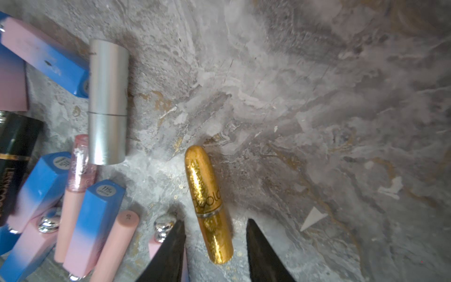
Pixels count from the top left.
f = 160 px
how about the gold lipstick, up or down from the gripper's centerline in the gripper cam?
1. up
2. down

1. up

What's the approach-axis offset to the gold lipstick from the fingertips?

0.008 m

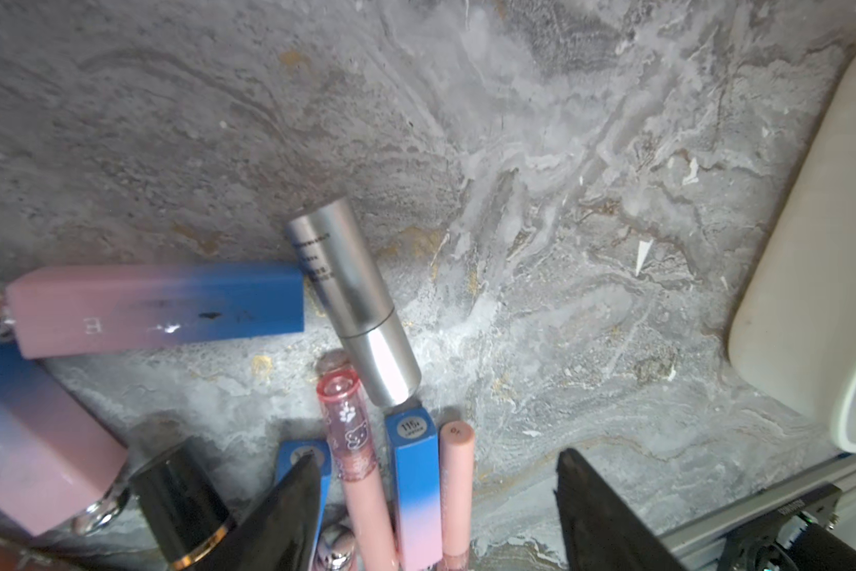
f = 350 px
how about the pink-blue lipstick seen at x=157, y=309, up or down from the gripper's centerline in the gripper cam?
1. up
2. down

1. up

What's the approach-axis offset to the pink-blue lipstick seen at x=157, y=309 from the fingertips?
1. 0.024 m
2. 0.066 m
3. 0.039 m

1. 0.024 m

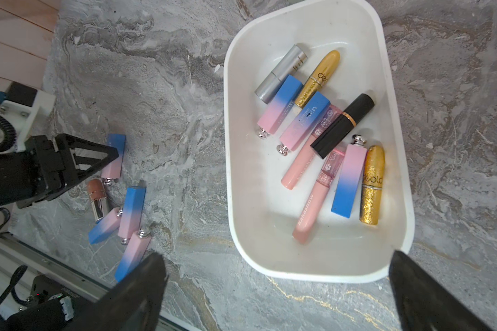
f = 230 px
What's the approach-axis offset to the uncapped brown tube seen at x=98, y=196 from the fingertips?
1. 0.767 m
2. 0.131 m
3. 0.425 m
4. 0.236 m

4. 0.236 m

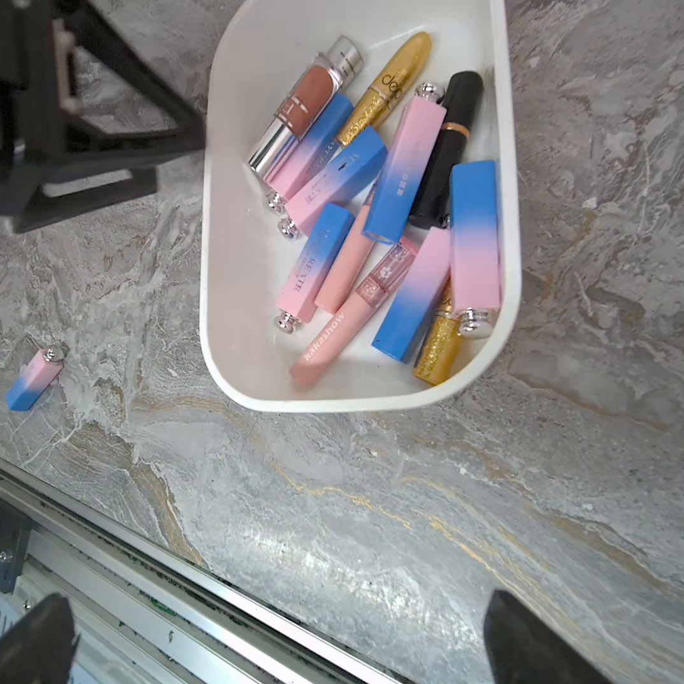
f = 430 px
What's the approach-axis offset to the storage box seen at x=224, y=296 from the fingertips?
1. 0.406 m
2. 0.095 m
3. 0.196 m

3. 0.196 m

